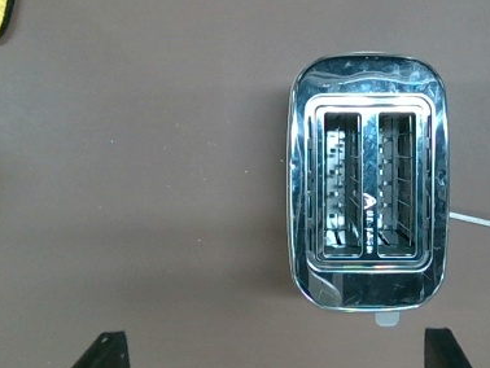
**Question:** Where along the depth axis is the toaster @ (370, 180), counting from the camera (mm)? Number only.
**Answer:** 479

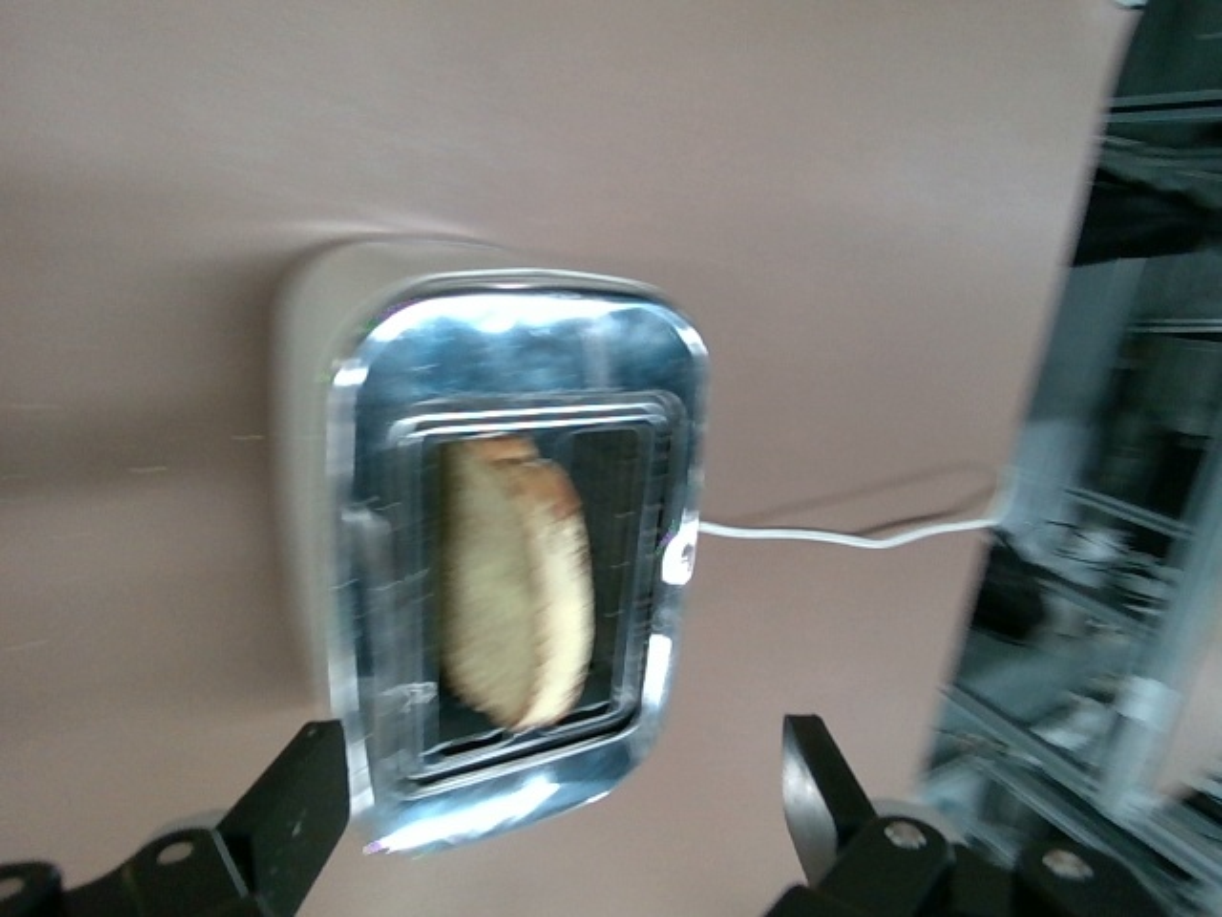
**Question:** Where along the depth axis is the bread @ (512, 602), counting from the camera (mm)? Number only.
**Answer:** 259

